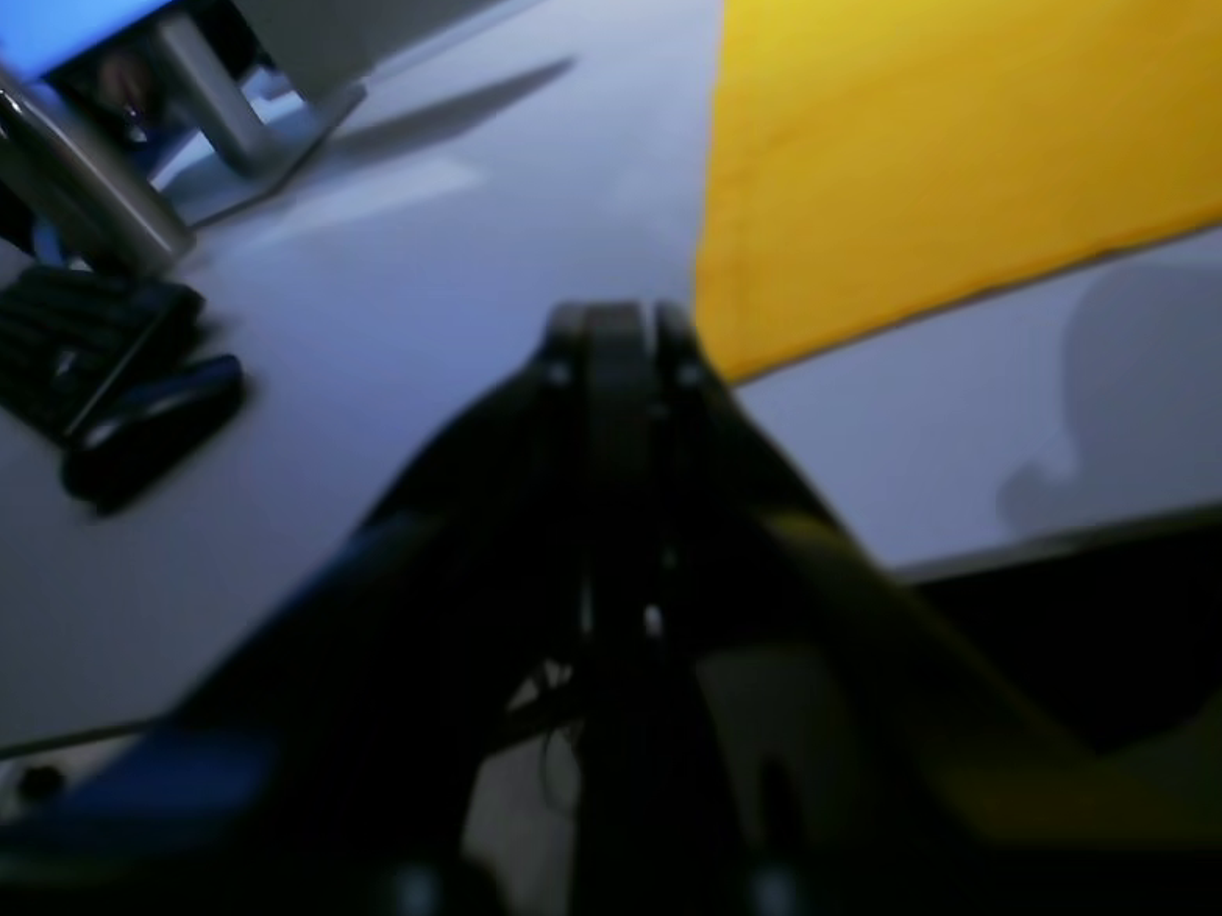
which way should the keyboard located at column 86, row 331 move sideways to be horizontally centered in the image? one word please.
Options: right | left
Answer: right
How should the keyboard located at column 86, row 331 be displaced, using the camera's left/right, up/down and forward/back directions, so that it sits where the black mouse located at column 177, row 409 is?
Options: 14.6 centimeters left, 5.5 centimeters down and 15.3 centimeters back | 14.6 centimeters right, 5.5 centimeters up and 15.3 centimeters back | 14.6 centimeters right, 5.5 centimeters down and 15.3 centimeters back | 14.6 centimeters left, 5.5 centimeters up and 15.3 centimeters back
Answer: 14.6 centimeters right, 5.5 centimeters down and 15.3 centimeters back
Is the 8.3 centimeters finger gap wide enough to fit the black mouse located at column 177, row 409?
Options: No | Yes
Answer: Yes
